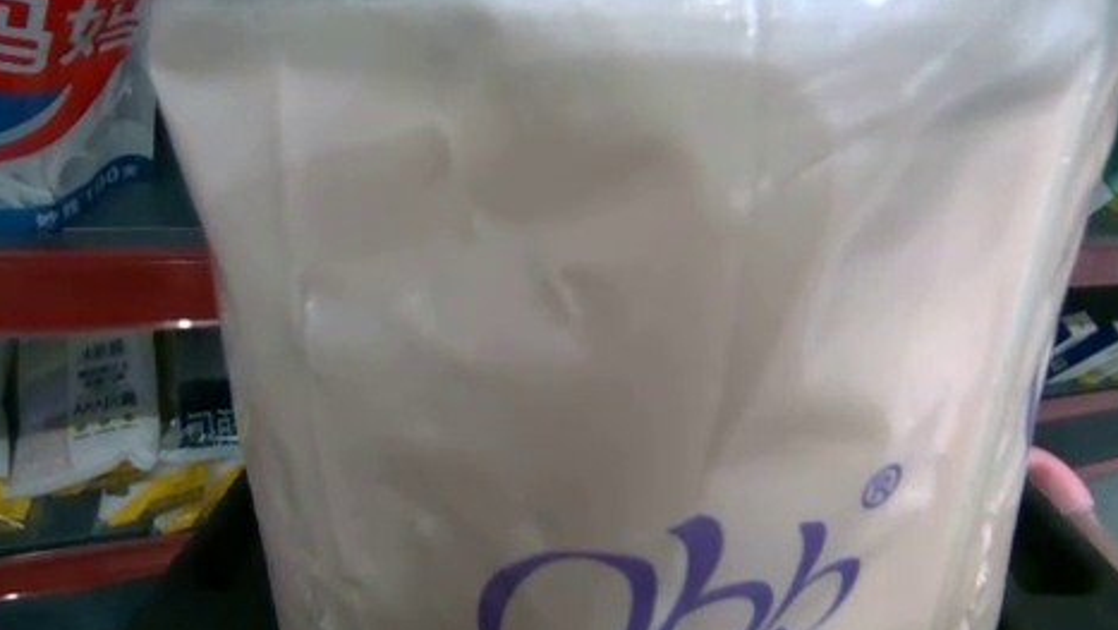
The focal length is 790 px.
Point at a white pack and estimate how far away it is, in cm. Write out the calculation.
Position in the image: (87, 386)
Endpoints: (20, 414), (156, 414)
Size in pixels = 156 − 20 = 136 px
Real size ≈ 11.6 cm
Depth = focal length × real size ÷ size in pixels = 790 × 11.6 ÷ 136 = 67.4 cm
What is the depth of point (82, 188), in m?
0.333
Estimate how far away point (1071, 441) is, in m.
1.639
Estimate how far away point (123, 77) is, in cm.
30.4
